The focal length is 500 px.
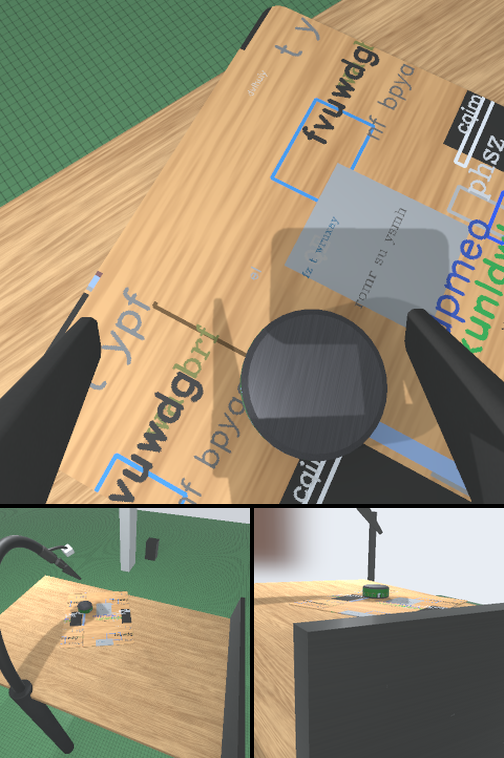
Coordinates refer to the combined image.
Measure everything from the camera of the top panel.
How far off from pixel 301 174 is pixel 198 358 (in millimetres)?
149

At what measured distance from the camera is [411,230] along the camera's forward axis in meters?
0.350

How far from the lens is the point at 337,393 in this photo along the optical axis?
0.282m

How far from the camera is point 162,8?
1512mm

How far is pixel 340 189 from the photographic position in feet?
1.169

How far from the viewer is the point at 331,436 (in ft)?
0.902

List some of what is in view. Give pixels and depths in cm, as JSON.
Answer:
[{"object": "can", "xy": [314, 385], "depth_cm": 28.2}]

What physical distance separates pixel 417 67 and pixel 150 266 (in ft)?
0.842

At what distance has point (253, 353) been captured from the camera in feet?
0.939

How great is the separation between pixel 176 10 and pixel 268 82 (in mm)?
1308

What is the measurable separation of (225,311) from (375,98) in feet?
0.654

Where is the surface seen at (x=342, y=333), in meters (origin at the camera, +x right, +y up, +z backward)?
(0.053, -0.048, -0.292)

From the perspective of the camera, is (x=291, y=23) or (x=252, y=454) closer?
(x=252, y=454)

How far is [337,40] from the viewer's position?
0.393m

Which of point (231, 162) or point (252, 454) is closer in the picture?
point (252, 454)

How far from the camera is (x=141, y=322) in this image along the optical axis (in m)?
0.323

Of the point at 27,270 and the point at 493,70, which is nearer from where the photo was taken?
the point at 27,270

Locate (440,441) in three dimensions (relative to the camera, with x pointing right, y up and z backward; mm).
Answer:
(118, -118, -310)
